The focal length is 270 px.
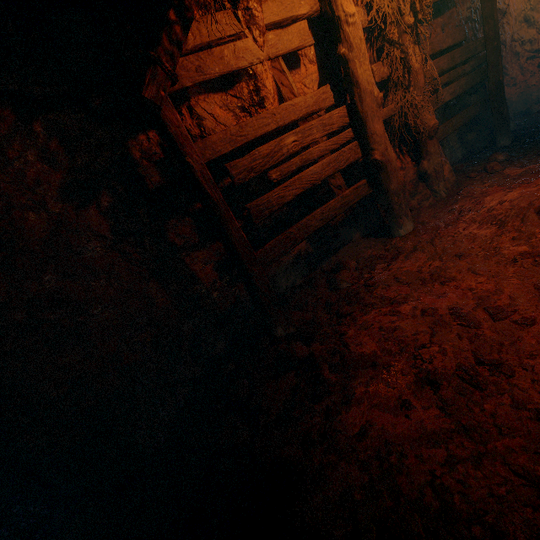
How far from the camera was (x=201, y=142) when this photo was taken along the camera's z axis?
109 inches

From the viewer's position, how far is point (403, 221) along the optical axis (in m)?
4.18

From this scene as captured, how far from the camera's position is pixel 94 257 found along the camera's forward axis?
2730mm

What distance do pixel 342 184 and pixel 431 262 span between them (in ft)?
5.25

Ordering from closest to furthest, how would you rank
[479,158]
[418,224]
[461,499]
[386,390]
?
1. [461,499]
2. [386,390]
3. [418,224]
4. [479,158]

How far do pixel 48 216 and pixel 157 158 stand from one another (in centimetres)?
118

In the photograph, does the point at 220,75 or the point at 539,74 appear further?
the point at 539,74

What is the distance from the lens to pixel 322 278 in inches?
167

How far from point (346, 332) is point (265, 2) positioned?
3657 mm

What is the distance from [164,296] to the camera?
3.19 m

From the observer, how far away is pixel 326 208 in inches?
146

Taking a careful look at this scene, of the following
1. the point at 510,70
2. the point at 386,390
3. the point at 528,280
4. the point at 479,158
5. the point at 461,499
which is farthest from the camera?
the point at 510,70

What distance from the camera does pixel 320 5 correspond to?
3258 millimetres

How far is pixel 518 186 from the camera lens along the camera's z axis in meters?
3.73

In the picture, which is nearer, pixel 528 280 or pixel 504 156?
pixel 528 280

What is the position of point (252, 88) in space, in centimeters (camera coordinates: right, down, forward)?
(-20, -209, 311)

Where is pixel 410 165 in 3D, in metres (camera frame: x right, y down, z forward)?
(2.41, -1.79, 4.64)

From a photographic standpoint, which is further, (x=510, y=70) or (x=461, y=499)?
(x=510, y=70)

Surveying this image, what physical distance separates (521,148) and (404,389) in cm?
595

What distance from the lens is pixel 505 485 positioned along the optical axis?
4.66ft

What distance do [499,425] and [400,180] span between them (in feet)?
10.8

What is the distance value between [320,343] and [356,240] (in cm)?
250

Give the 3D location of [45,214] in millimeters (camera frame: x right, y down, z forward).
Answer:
(-2032, -499, 2439)
